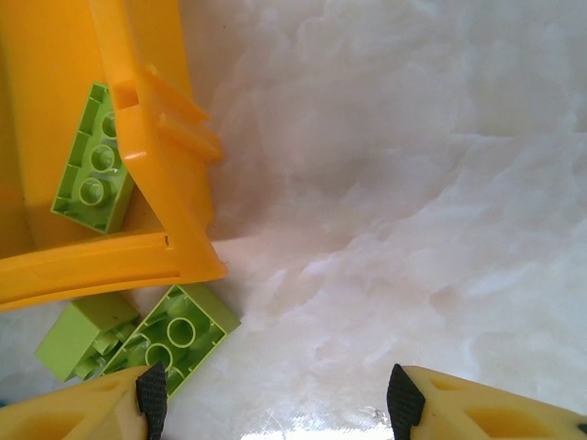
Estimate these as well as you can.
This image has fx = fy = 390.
In the left-right direction, the bin at pixel (46, 147) is displaced from the claw by 0.117 metres left.
The axial distance from the jaws to the bin at pixel (46, 147) is 0.130 metres.
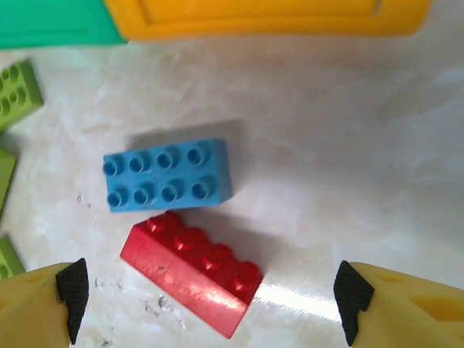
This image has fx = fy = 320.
In the left-right direction, the loose blue brick at pixel (168, 175) is displaced from the claw by 0.020 metres left.
The axial distance from the jaws to the loose blue brick at pixel (168, 175) is 0.068 metres.
